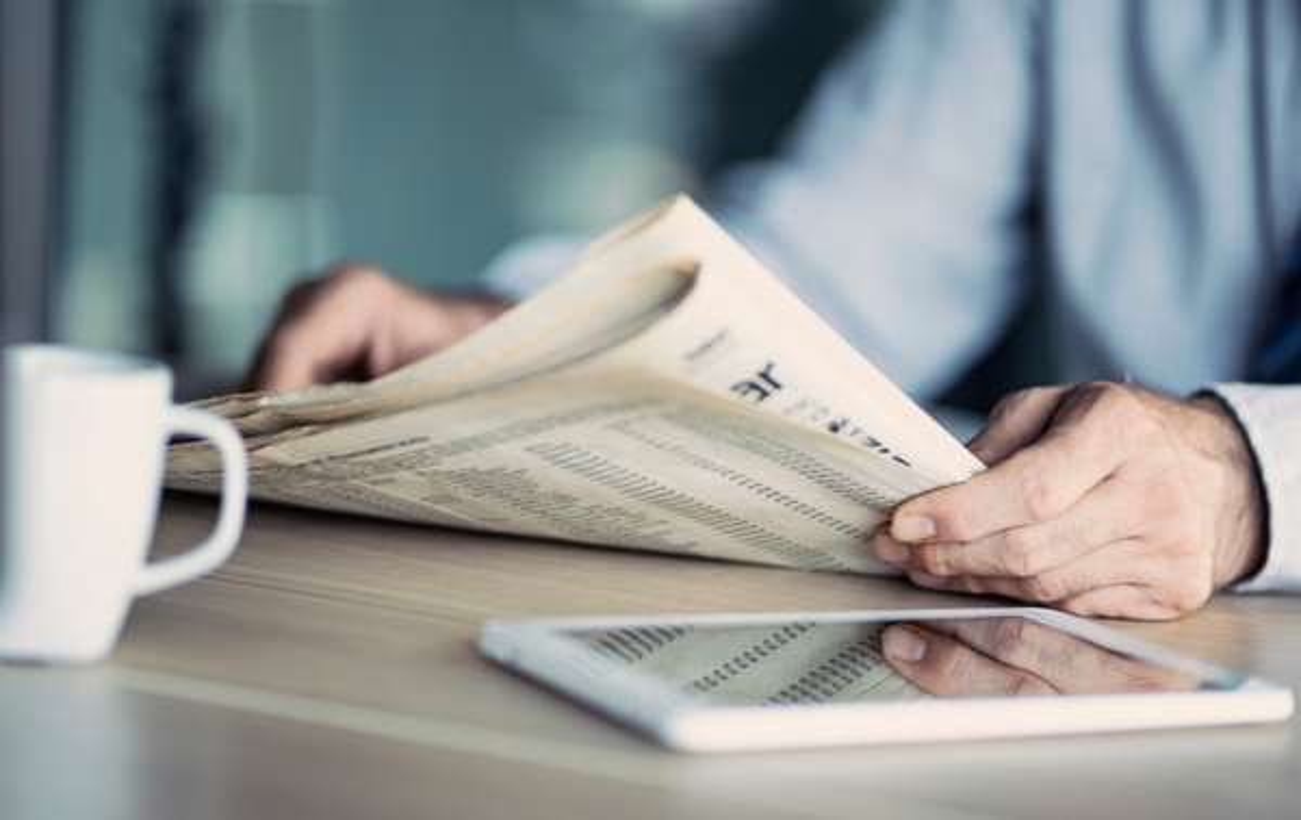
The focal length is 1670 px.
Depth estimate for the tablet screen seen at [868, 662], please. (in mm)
471 mm
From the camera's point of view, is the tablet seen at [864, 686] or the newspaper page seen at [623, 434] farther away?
the newspaper page
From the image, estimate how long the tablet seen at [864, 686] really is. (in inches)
8.7 in
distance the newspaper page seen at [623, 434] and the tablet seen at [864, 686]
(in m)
0.128 m
